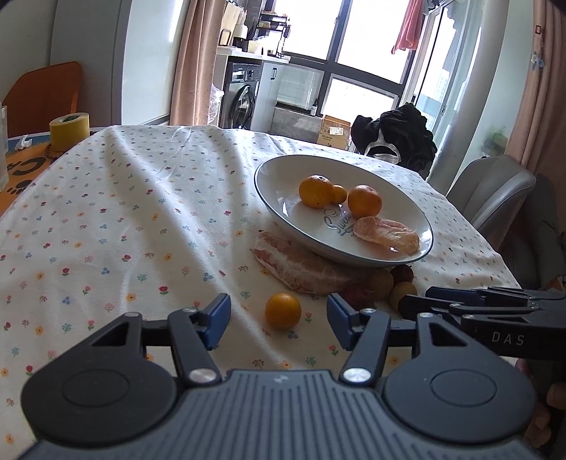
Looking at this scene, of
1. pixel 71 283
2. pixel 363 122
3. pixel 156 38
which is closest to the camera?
pixel 71 283

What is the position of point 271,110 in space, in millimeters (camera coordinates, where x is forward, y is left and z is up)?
(2568, 86, 1327)

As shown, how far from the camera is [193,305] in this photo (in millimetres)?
175

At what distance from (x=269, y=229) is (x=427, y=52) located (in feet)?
7.910

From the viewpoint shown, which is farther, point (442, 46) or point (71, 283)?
point (442, 46)

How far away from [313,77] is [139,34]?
225.4 cm

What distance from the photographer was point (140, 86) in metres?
0.781

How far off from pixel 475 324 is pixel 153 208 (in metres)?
0.275

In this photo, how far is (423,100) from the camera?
1749 mm

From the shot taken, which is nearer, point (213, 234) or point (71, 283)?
point (71, 283)

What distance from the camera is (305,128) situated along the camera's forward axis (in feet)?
8.969

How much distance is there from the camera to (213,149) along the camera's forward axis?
15.81 inches

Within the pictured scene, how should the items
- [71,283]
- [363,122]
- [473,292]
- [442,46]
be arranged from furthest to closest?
[442,46], [363,122], [473,292], [71,283]

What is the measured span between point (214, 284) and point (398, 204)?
0.254m

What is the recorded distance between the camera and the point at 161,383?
0.052m

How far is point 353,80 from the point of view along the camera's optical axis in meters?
2.346

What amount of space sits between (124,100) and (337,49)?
235.0 cm

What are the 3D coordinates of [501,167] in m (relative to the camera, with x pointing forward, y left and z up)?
(0.866, -1.027, 0.317)

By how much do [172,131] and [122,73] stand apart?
0.542 m

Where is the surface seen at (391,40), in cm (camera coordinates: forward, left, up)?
(194.8, -113.0, 198.8)

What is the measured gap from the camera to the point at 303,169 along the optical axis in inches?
13.15

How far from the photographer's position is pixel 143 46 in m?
0.676
